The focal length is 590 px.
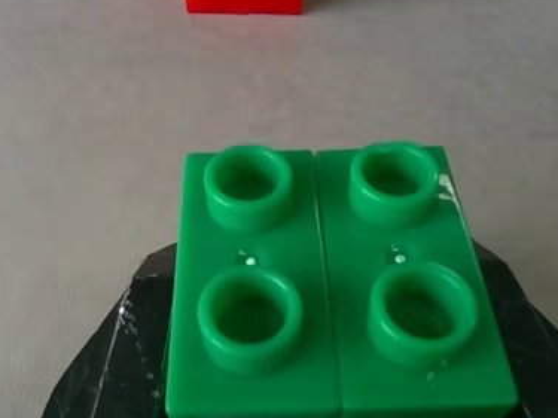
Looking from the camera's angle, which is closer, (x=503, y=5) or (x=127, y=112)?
(x=127, y=112)

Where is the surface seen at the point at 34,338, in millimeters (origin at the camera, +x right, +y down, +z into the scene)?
(-44, 24, 104)

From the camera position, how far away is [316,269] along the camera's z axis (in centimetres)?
6.8

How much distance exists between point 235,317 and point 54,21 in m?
0.139

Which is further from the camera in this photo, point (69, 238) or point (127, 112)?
point (127, 112)

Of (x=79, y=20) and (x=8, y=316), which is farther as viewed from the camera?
(x=79, y=20)

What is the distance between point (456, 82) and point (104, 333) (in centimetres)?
12.3

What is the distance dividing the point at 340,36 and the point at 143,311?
122 millimetres

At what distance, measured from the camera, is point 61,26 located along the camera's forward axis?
0.167m

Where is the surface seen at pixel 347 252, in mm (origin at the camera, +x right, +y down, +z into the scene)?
(8, 5, 69)

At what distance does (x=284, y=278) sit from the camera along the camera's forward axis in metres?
0.063

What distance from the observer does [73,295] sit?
0.361ft

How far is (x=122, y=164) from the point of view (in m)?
0.134

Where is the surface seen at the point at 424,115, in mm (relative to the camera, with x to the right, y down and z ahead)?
(37, -24, 151)

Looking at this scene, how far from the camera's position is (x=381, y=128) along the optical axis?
14.8 cm

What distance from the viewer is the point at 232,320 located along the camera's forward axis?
0.063 m

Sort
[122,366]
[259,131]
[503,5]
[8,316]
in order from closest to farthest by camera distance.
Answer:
[122,366] < [8,316] < [259,131] < [503,5]

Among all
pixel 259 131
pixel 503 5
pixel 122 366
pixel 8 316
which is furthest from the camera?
pixel 503 5

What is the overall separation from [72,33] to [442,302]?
141 mm

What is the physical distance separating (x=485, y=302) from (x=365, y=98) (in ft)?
0.316

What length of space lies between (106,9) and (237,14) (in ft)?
0.129

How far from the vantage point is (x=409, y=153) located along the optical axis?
76 mm

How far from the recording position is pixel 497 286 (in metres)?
0.075
